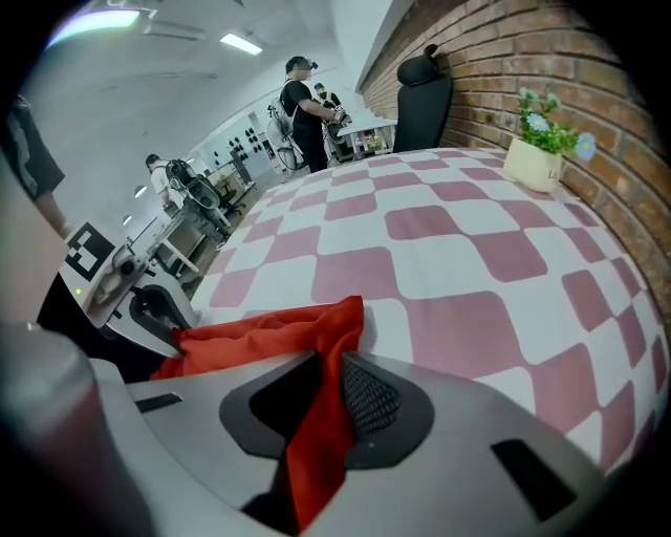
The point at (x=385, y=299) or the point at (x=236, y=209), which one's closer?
the point at (x=385, y=299)
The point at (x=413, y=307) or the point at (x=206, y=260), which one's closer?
the point at (x=413, y=307)
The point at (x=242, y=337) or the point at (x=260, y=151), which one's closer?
the point at (x=242, y=337)
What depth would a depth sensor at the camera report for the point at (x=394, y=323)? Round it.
0.11 m
